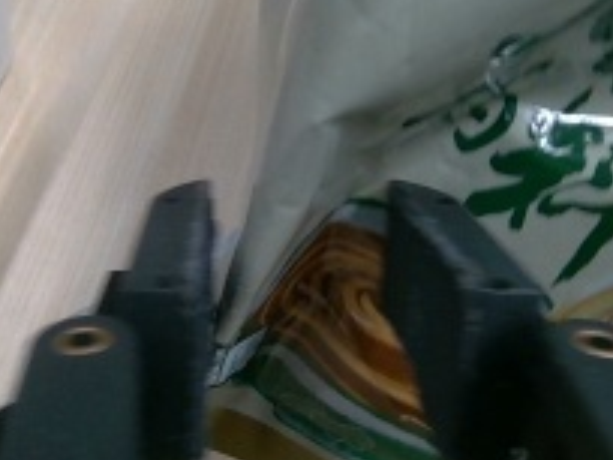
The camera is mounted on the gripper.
**What depth does the camera see pixel column 551, row 118 at (centimeters)?**
The distance from the camera to pixel column 551, row 118 comes out to 11.3 centimetres.

**What depth does the camera see pixel column 440, row 202 at (centimeters)?**
The distance from the camera to pixel column 440, row 202 comes out to 9.4 centimetres.

**What depth does the camera see pixel column 611, row 284 at (centimeters)?**
The distance from the camera to pixel column 611, row 284 comes out to 10.6 centimetres.

**What depth does the camera see pixel column 178, row 293 at (centimeters)?**
The distance from the camera to pixel column 178, row 293 comes out to 7.3 centimetres.

**What depth does the camera see pixel column 545, row 257 at (centimeters)?**
The distance from the camera to pixel column 545, row 257 comes out to 10.4 centimetres.

**What depth does the camera see pixel column 97, row 269 at (centimeters)?**
The distance from the camera to pixel column 97, row 269 comes out to 17.7 centimetres.

